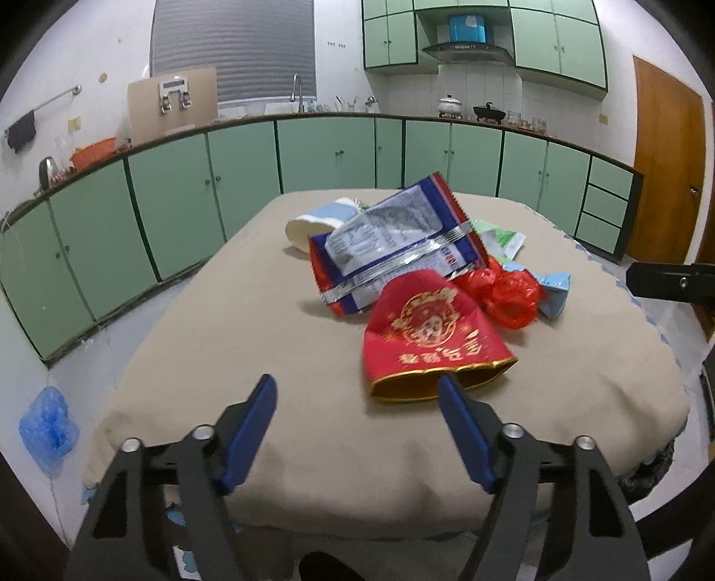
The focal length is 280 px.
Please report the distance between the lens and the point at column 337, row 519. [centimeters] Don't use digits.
Ten centimetres
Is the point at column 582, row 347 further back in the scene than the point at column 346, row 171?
No
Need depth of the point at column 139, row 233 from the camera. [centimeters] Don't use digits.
Ninety-nine centimetres
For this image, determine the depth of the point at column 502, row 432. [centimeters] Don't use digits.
Seven centimetres
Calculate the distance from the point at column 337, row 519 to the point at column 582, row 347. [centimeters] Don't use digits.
Twenty-three centimetres
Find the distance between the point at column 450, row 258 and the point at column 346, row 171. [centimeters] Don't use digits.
One hundred ninety-two centimetres
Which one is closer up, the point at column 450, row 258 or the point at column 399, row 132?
The point at column 450, row 258
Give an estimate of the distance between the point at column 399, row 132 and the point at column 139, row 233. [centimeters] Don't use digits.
Two hundred twenty-two centimetres
